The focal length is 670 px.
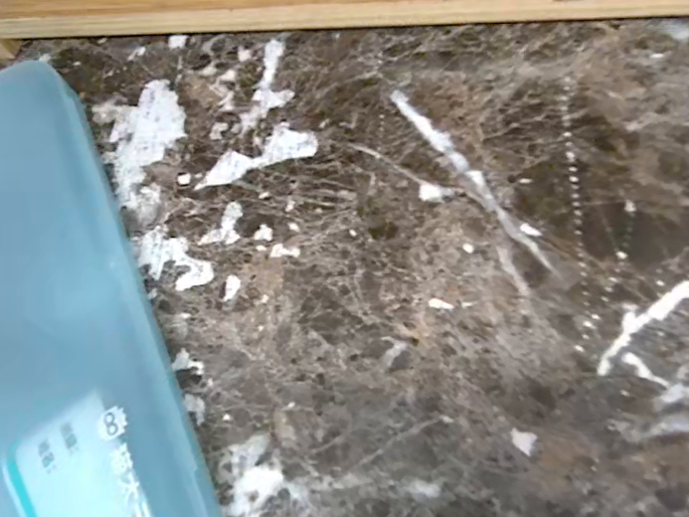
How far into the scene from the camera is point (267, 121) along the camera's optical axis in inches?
10.44

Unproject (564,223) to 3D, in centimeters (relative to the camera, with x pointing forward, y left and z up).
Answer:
(22.6, -7.1, 1.0)

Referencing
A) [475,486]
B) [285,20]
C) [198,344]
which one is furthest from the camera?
[285,20]

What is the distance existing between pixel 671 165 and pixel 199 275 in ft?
0.54

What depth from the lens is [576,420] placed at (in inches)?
8.05

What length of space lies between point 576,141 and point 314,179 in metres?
0.09

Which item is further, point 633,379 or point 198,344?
point 198,344

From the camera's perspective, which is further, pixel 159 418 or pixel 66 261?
pixel 66 261

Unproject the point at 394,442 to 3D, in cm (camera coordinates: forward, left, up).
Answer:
(21.2, -1.5, -5.5)

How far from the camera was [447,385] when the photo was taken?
0.705 ft

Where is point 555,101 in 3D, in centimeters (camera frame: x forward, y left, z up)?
(24.3, -7.3, 5.1)

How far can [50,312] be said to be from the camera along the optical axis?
23.2cm

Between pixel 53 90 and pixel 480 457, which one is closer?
pixel 480 457

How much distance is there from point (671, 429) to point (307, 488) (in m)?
0.11

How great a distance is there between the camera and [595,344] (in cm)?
21.1

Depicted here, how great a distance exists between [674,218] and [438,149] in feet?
0.26

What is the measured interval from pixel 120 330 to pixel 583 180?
0.537 ft

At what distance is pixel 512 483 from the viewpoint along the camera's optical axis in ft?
0.66

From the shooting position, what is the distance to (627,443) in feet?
0.65

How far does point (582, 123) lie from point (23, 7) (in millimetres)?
234

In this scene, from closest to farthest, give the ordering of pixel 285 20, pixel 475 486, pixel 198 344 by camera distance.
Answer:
pixel 475 486, pixel 198 344, pixel 285 20

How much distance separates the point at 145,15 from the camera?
10.67 inches

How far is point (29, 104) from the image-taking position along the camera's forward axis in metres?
0.27
